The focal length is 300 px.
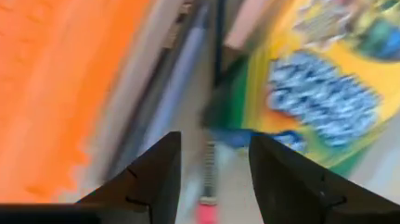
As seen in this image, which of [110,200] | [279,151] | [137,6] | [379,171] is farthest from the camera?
[379,171]

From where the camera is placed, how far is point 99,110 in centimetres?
17.5

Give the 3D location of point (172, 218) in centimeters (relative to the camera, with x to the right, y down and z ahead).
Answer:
(-0.9, 3.2, 9.2)

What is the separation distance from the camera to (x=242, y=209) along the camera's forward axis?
0.619 ft

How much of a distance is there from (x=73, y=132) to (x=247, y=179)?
0.11 meters

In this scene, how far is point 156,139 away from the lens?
179 millimetres

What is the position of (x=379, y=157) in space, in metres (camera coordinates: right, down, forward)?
(0.111, 0.028, 0.190)

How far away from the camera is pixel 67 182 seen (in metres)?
0.18

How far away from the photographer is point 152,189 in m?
0.07

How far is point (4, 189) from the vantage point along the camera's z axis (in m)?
0.18

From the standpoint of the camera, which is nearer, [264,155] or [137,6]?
[264,155]

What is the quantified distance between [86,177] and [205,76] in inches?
3.68

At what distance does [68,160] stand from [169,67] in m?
0.08

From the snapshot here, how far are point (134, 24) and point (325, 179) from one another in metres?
0.14

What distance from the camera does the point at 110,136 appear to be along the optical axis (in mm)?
177

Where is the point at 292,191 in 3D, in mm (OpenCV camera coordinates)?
(22, 19, 72)

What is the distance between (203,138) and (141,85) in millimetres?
48

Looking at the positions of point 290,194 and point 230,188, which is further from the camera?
point 230,188

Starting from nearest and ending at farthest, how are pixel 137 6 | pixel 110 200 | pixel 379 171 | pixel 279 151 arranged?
1. pixel 110 200
2. pixel 279 151
3. pixel 137 6
4. pixel 379 171

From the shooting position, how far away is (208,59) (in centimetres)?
17.5

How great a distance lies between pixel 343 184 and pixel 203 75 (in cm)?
11.7

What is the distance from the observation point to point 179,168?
0.10 m
